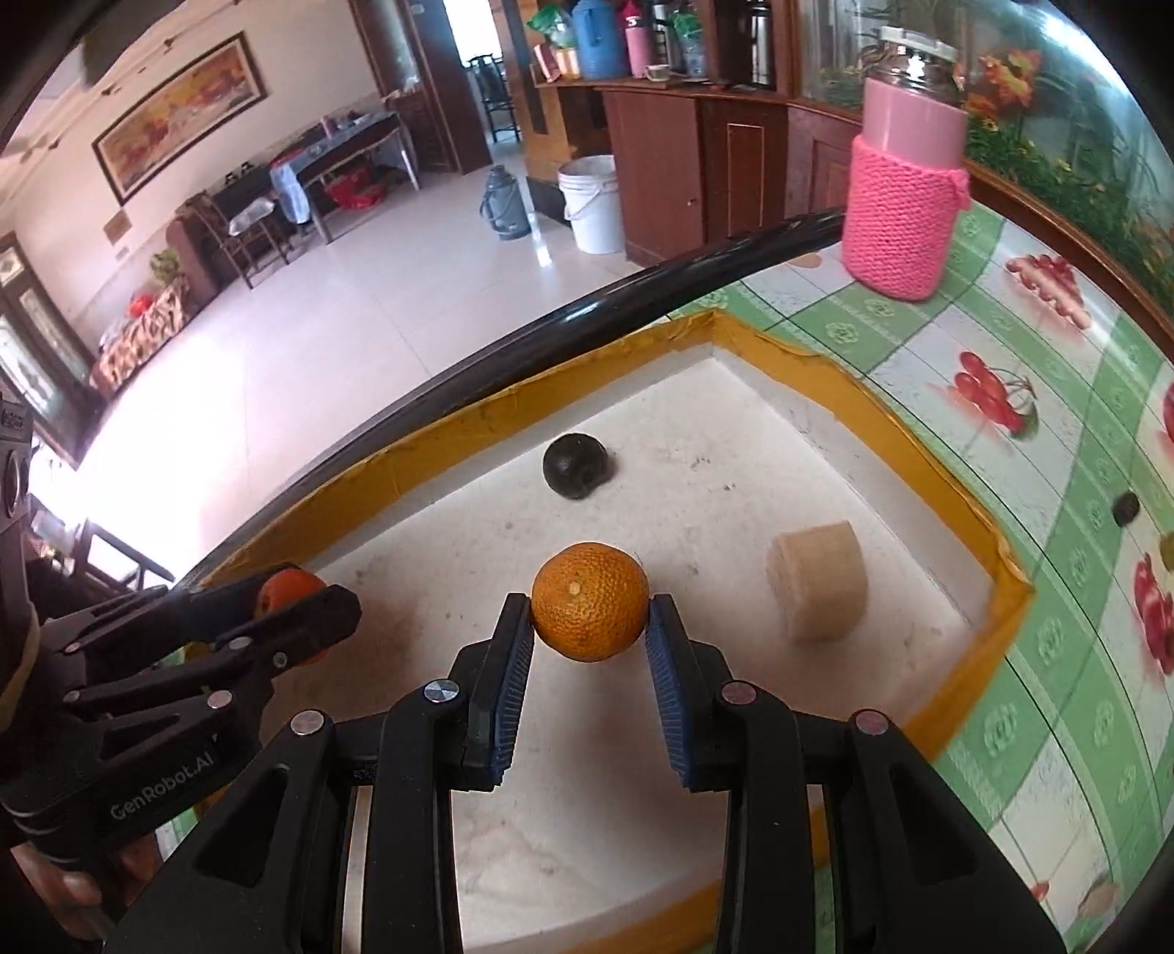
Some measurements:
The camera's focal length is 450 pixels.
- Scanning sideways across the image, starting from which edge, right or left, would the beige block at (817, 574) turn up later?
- left
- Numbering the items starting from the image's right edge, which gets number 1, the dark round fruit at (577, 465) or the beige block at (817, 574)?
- the beige block
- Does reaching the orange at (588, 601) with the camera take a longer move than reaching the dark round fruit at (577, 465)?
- no
